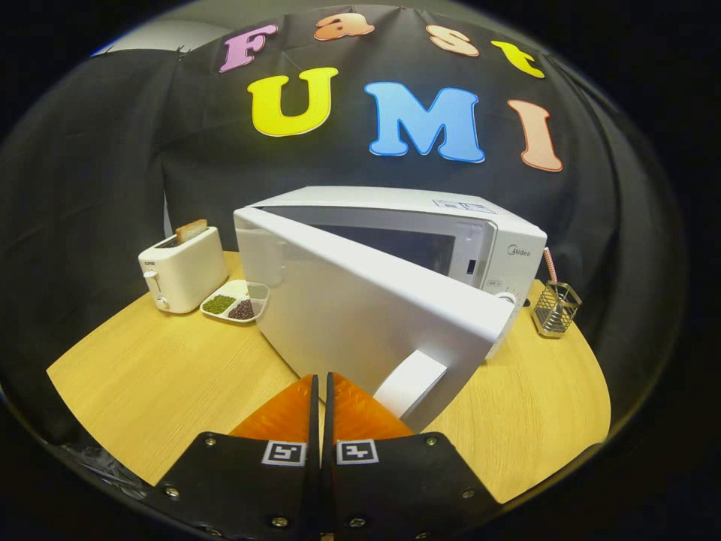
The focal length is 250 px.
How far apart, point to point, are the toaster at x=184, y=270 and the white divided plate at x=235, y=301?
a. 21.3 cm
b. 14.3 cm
b.
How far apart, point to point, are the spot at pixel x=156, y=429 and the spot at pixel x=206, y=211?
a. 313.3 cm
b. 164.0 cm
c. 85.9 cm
c.
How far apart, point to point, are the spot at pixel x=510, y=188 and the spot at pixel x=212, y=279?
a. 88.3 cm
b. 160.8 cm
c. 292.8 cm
a.
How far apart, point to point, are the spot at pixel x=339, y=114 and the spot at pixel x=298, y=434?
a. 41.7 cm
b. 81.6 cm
b.
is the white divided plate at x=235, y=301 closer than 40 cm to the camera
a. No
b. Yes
a.
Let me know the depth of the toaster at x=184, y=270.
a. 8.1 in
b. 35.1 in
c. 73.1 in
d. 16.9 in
d.
